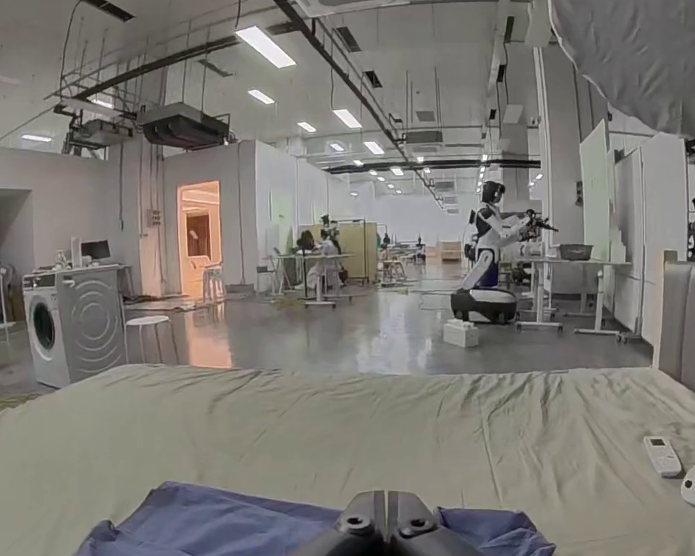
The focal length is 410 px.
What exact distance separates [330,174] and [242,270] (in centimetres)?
263.9

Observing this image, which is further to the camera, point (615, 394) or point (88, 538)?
point (615, 394)

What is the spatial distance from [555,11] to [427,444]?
1.336m

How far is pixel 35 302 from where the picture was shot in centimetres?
246.7

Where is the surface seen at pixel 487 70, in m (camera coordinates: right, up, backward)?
(2.692, 4.233, -7.315)

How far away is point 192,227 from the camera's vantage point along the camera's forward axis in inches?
316.92

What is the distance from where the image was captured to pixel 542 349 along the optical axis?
3.137 meters

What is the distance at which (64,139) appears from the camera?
678.0 cm

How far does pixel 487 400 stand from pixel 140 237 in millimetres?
7931

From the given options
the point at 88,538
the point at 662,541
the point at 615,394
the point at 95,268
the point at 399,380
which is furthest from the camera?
the point at 95,268

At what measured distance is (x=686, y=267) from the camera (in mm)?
883

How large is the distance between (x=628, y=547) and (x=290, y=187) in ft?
27.036

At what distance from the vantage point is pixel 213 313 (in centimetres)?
594.8

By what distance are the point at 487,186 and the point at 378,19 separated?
4344mm

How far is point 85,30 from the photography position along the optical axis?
5728 mm

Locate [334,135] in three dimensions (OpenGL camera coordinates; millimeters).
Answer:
(-291, 2909, -8130)

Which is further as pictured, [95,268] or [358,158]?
[358,158]

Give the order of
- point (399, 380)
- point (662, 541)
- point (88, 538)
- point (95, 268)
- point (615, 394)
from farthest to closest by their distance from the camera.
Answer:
point (95, 268), point (399, 380), point (615, 394), point (88, 538), point (662, 541)

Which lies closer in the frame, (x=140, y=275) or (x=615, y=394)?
(x=615, y=394)

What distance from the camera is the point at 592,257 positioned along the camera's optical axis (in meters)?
3.625

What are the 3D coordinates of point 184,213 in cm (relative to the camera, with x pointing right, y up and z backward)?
(-331.1, 135.1, -793.3)

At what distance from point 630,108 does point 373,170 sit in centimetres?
693.9

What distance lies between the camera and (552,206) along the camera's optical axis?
5575 millimetres
